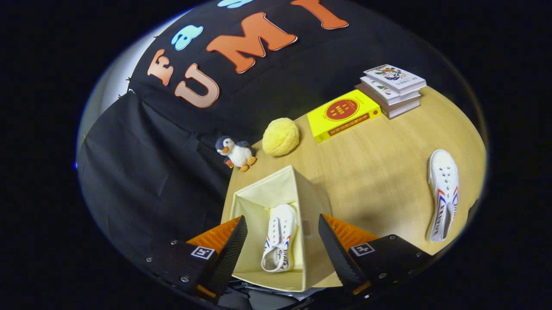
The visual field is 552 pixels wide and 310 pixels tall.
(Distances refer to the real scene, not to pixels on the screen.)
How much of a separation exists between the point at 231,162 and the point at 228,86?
459 millimetres

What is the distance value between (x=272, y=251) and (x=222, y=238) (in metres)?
0.250

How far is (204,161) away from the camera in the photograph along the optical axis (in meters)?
0.950

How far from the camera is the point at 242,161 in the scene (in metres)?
0.644

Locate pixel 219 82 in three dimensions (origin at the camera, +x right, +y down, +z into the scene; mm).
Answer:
(-320, -476, 584)

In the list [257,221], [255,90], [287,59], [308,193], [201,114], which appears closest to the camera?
[308,193]

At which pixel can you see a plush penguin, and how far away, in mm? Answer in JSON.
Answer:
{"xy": [235, 153], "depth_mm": 635}

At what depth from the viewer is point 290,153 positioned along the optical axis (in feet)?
1.754

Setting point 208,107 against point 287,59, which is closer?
point 287,59

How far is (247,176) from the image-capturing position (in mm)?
627

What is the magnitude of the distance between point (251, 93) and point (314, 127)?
407mm

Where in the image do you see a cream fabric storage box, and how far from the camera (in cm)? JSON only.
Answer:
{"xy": [312, 202], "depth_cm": 23.9}

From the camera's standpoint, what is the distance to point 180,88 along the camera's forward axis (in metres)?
0.594

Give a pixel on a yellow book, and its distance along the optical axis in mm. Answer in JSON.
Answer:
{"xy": [344, 113], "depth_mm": 423}

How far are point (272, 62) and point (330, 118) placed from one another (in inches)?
15.98

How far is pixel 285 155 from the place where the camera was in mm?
548

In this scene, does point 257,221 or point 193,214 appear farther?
point 193,214

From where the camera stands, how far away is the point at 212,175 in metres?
0.991

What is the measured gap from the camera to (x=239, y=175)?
68.2 cm

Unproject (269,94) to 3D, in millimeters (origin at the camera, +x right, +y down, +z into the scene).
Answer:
(-55, -382, 644)

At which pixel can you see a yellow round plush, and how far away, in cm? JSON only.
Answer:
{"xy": [280, 136], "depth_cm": 48.4}
